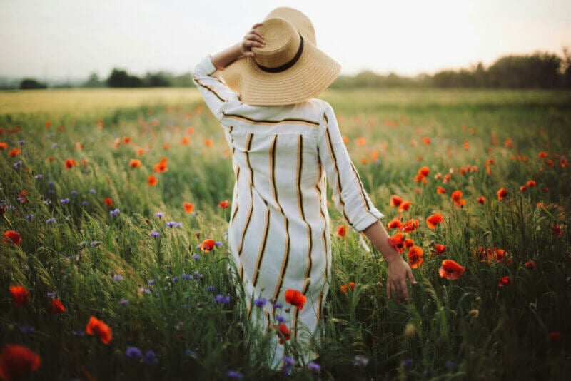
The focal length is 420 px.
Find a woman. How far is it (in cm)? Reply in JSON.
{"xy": [288, 173], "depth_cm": 147.8}
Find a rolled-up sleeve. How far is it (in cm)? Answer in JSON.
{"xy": [344, 177], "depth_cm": 144.4}
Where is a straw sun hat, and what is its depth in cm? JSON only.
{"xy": [283, 63], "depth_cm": 144.9}
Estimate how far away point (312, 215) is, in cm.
156.3
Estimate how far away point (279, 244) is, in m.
1.521
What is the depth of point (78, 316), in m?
1.620
